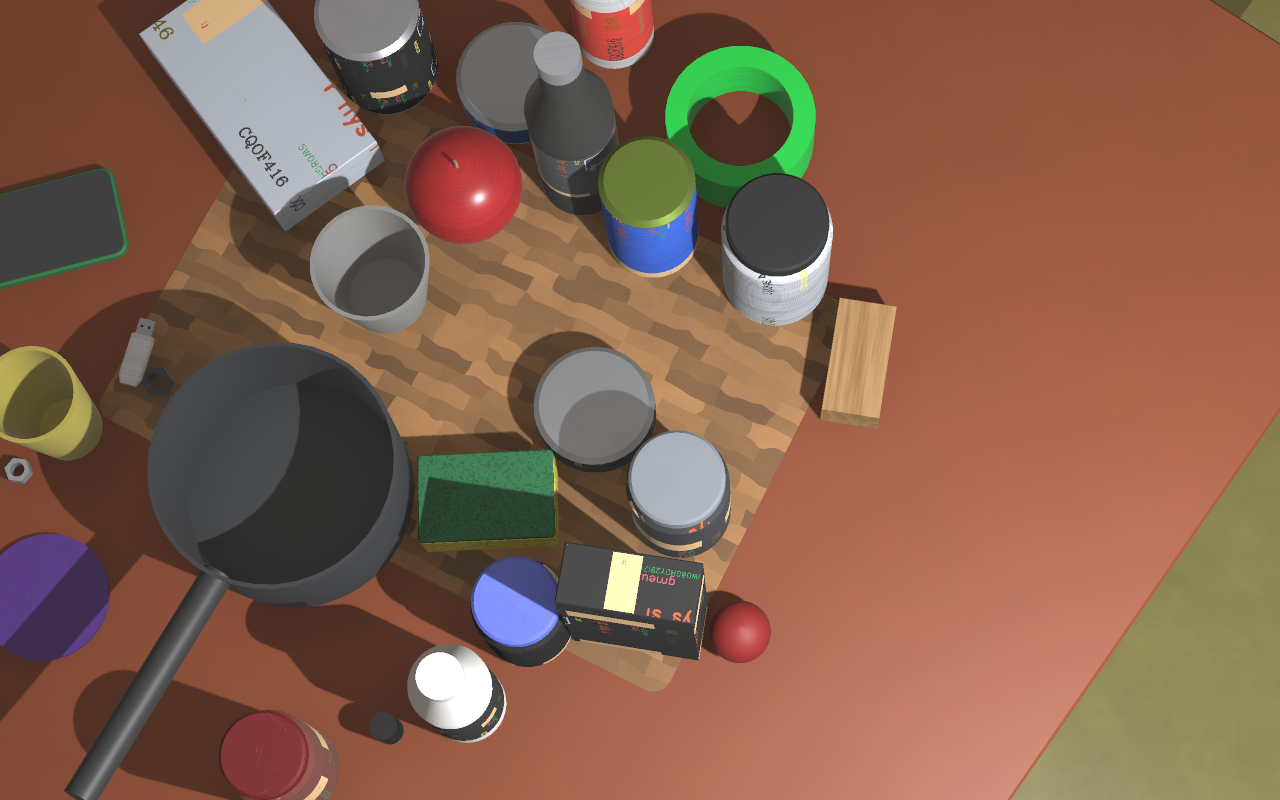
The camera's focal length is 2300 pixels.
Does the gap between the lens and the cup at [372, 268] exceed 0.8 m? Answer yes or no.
Yes.
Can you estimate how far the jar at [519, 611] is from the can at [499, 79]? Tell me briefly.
Just about 0.41 m.
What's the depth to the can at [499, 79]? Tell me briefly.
1.67 m, roughly.
